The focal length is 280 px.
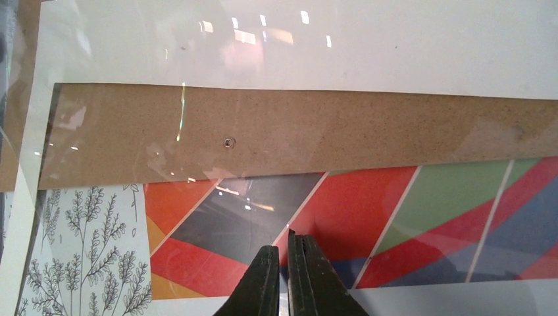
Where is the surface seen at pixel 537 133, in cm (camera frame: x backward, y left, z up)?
(-7.2, -6.6, 0.7)

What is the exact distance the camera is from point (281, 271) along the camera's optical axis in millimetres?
98

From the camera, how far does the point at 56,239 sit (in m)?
0.159

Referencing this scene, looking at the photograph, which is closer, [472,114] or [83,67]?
[472,114]

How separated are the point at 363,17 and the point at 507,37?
0.136ft

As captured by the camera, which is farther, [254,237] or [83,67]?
[83,67]

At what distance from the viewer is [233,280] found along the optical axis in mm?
107

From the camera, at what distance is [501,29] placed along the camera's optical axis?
7.8 centimetres

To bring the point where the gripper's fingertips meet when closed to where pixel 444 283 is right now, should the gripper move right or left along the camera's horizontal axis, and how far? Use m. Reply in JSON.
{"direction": "right", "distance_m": 0.044}

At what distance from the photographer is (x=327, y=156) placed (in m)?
0.095

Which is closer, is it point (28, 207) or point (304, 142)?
point (304, 142)

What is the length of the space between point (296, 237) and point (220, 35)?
0.089 metres

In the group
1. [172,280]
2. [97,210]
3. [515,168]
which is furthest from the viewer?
[97,210]

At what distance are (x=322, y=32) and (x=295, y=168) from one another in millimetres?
49

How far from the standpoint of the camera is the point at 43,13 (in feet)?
0.603

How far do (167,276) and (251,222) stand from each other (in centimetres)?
4.9

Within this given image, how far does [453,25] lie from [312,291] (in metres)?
0.085

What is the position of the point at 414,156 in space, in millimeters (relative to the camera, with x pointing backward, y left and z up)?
(-83, -40, 1)

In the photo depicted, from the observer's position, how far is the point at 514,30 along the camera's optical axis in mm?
77

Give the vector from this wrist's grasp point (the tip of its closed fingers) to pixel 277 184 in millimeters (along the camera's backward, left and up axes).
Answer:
(-8, 3, 25)

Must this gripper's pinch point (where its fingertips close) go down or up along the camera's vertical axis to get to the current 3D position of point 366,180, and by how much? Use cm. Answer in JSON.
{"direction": "up", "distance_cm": 2.8}

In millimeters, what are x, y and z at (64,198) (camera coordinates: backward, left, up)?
(-162, 125, -22)

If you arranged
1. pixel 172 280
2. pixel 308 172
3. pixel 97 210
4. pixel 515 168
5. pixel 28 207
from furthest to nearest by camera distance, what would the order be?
pixel 28 207, pixel 97 210, pixel 172 280, pixel 308 172, pixel 515 168

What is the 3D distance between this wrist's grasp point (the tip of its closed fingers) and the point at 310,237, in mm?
13

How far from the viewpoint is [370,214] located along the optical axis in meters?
0.089

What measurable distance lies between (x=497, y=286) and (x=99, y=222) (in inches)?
6.62

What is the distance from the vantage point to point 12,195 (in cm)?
17.9
